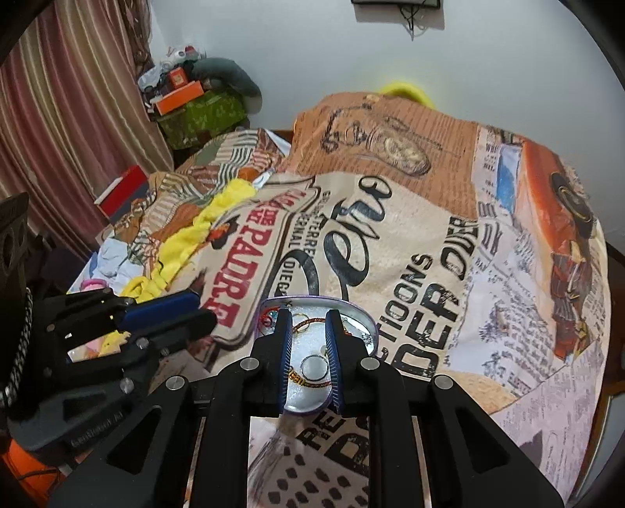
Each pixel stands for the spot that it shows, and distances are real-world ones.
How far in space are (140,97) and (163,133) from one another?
0.35m

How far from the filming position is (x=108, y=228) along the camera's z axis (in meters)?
0.96

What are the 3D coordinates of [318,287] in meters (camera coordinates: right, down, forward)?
(0.014, 0.028, 0.236)

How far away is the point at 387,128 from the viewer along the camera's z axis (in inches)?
16.67

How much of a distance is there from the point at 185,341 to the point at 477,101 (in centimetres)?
134.5

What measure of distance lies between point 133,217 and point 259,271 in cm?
71.8

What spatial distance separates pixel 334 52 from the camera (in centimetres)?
89.8

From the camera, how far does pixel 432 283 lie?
212mm

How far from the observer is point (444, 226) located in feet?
0.89

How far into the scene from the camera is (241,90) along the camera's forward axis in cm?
122.8

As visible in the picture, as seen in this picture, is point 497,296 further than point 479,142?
No

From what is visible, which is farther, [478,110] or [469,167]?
[478,110]

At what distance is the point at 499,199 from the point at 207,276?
20.47 inches

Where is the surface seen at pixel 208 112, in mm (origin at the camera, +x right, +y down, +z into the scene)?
(-578, -881, 1179)

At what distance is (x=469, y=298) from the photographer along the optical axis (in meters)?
0.21

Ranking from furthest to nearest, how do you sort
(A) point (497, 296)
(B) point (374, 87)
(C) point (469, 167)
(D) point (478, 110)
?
(B) point (374, 87) → (D) point (478, 110) → (C) point (469, 167) → (A) point (497, 296)

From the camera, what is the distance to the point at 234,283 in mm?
242

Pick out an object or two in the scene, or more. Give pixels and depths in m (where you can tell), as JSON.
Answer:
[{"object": "gold chain", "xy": [308, 322]}, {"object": "newspaper-print bedspread", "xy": [409, 250], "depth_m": 0.235}, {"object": "round pale-faced ring", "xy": [313, 367]}]
